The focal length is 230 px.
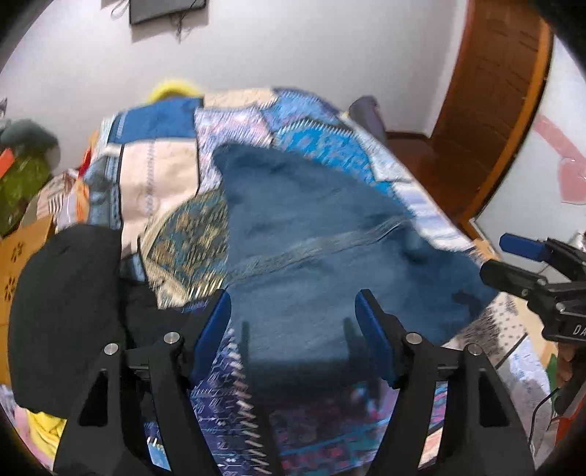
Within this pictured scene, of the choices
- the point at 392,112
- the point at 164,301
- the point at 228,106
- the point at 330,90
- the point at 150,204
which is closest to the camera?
the point at 164,301

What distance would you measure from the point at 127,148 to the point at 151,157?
6.3 cm

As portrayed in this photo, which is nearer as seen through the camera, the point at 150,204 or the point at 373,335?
the point at 373,335

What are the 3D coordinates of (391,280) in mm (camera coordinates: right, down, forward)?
(89, 40, 188)

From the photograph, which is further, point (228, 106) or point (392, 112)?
point (392, 112)

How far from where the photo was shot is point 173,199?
0.377 meters

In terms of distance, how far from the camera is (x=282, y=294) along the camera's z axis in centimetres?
17.4

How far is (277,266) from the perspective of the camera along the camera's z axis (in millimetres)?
186

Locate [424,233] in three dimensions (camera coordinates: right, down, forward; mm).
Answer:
(234, -6, 353)

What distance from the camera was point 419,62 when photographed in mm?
1120

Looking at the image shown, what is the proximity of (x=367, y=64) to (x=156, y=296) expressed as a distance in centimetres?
162.1

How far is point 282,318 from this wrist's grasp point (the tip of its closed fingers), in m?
0.045

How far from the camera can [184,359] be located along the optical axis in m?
0.061

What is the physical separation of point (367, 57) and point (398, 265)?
151.5cm

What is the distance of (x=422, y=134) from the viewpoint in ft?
5.728

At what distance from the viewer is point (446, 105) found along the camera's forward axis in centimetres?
136.6

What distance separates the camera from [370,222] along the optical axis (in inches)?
8.66

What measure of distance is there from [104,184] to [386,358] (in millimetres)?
465

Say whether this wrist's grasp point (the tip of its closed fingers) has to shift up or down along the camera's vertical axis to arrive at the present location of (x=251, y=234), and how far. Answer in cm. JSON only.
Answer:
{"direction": "up", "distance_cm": 3.7}

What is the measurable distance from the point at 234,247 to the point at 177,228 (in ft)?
0.474

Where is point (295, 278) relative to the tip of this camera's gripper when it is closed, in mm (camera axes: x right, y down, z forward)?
(2, -1, 51)

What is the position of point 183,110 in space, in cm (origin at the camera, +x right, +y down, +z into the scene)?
(-26.9, -31.1, 44.2)

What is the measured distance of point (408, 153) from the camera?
156.4 centimetres

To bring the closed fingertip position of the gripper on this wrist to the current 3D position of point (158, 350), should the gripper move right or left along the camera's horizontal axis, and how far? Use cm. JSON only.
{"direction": "left", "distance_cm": 4.6}

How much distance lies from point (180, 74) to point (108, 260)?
1.139 metres

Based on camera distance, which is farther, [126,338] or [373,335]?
[126,338]

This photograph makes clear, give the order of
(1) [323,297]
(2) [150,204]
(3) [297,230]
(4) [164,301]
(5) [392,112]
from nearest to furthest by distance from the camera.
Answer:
(1) [323,297]
(3) [297,230]
(4) [164,301]
(2) [150,204]
(5) [392,112]
